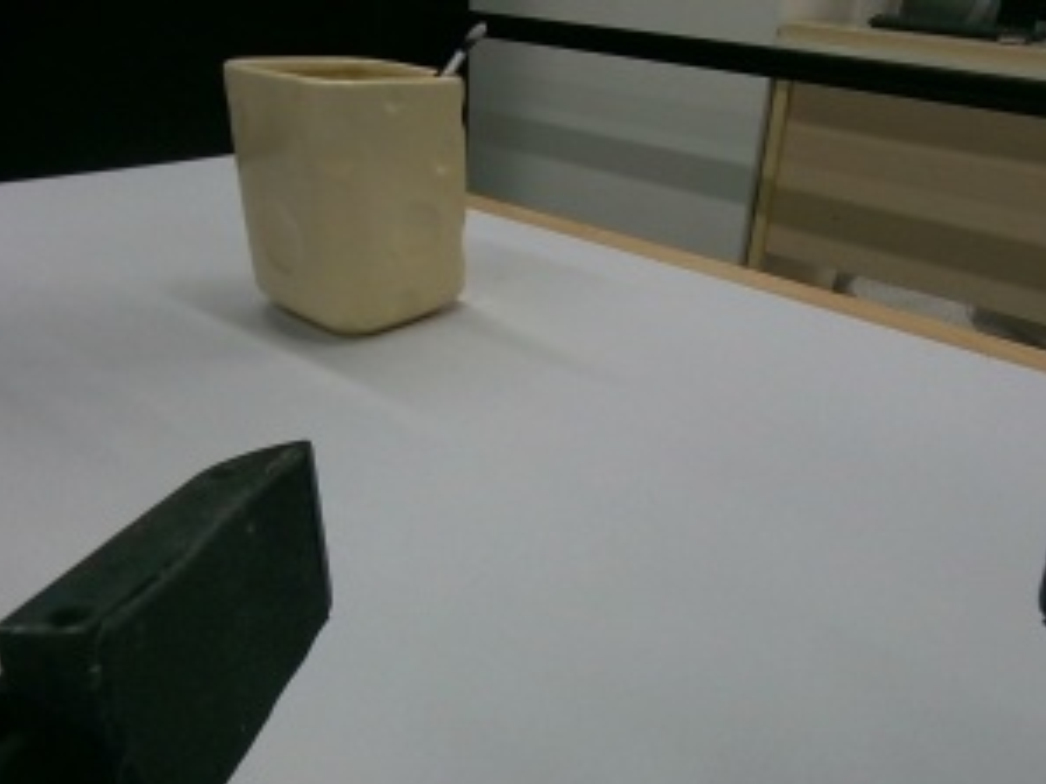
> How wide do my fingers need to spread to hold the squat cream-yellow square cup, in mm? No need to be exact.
97
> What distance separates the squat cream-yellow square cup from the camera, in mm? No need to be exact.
300
